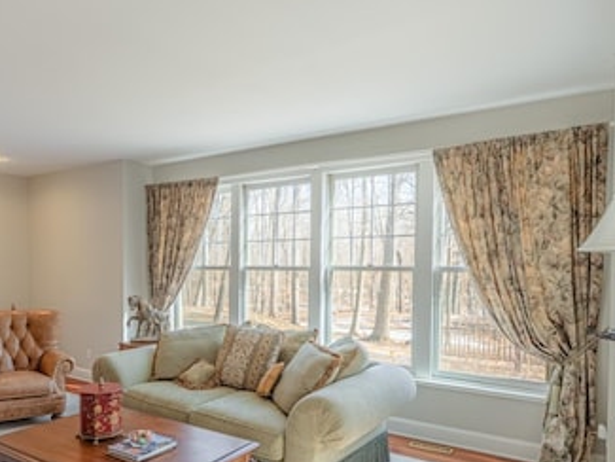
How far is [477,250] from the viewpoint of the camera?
3852 mm

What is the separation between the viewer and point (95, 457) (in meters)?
2.26

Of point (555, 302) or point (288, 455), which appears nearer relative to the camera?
point (288, 455)

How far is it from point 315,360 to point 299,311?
1606 millimetres

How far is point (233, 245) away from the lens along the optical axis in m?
5.23

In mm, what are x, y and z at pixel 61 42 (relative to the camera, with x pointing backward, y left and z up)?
(-2630, 1323, 993)

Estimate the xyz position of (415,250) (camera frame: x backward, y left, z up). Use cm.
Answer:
(-424, -86, -19)

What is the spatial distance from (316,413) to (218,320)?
2824 mm

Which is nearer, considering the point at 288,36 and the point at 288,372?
the point at 288,36

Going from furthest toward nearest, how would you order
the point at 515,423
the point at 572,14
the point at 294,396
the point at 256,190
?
the point at 256,190 > the point at 515,423 > the point at 294,396 > the point at 572,14

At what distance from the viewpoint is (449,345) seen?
4.08 meters

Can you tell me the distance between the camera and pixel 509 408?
12.2 ft

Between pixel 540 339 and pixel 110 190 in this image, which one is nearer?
pixel 540 339

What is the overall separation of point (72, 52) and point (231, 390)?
2.42 meters

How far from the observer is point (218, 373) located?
368 centimetres

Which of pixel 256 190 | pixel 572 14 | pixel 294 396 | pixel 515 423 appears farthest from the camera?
pixel 256 190

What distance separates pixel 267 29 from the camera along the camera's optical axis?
2.60 metres

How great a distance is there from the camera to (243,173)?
5.10 metres

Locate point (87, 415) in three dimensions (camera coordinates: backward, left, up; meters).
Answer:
(-2.50, 1.19, -1.00)

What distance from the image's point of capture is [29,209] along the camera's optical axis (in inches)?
248

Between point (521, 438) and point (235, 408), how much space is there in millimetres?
2103

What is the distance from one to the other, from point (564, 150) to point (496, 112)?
22.3 inches

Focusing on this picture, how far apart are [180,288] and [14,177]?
2854 mm
